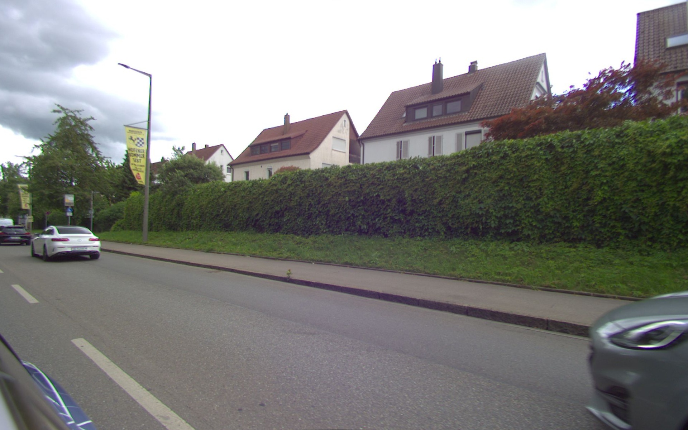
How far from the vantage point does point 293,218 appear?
16762 mm

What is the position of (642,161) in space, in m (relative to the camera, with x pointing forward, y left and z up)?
(8.19, -6.96, 1.18)

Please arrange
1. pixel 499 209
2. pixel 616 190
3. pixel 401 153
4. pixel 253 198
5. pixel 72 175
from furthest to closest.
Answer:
pixel 72 175 > pixel 401 153 > pixel 253 198 > pixel 499 209 > pixel 616 190

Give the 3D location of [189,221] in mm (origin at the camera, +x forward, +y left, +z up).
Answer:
(23490, 9830, -530)

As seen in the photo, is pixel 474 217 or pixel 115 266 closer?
pixel 474 217

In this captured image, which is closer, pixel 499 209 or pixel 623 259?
pixel 623 259

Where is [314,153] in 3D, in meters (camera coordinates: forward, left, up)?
(32.23, 2.19, 5.28)

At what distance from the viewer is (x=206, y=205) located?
21646mm

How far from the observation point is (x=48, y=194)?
37375mm

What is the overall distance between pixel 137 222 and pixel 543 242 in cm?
2946

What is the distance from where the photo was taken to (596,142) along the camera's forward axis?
895cm

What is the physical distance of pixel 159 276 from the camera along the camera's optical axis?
34.3 ft

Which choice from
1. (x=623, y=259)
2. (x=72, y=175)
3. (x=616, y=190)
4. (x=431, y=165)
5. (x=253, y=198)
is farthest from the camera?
(x=72, y=175)

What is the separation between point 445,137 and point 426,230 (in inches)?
520

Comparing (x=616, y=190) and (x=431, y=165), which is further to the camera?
(x=431, y=165)

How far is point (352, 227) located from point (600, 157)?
8.29m

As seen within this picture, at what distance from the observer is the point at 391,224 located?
13.0 meters

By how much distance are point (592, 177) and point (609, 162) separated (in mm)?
485

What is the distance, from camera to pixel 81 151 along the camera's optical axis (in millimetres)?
40771

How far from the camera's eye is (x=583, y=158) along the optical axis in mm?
9061

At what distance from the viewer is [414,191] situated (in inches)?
486

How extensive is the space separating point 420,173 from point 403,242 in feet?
7.69

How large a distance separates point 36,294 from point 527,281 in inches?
415
